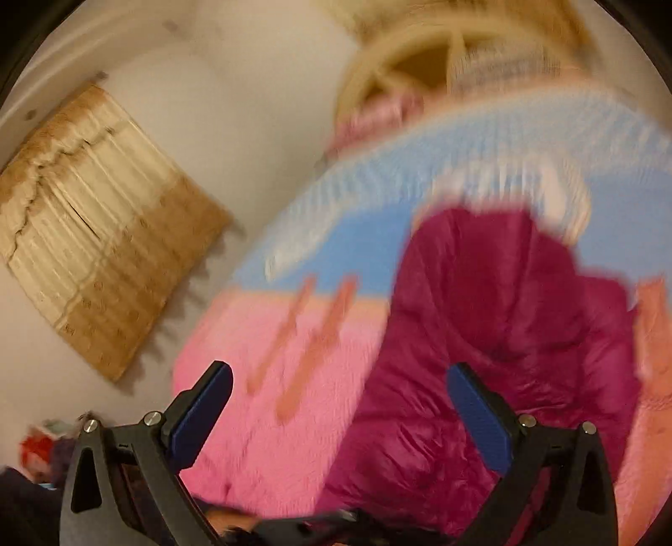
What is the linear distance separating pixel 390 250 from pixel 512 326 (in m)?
0.287

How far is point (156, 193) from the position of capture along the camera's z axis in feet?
4.566

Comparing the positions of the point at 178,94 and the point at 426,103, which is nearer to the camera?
the point at 426,103

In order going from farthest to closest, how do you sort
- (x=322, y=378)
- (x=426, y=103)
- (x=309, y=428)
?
(x=426, y=103) > (x=322, y=378) > (x=309, y=428)

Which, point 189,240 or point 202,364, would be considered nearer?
point 202,364

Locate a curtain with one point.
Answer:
[97,227]

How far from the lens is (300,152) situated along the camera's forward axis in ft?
7.264

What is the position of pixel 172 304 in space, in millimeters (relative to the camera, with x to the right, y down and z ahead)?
(-1172, 110, 1549)

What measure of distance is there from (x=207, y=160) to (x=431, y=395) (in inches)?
84.78

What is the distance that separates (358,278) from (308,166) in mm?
2220

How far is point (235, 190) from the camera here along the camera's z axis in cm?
186.0

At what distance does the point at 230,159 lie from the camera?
5.933ft

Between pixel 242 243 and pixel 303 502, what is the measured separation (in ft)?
6.328

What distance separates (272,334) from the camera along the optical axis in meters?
0.540

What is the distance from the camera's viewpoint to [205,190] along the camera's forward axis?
5.540 ft

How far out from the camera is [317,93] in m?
1.611

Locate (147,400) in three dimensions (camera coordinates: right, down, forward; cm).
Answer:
(-138.4, 80.5, 135.4)

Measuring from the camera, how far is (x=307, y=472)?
26.7 centimetres
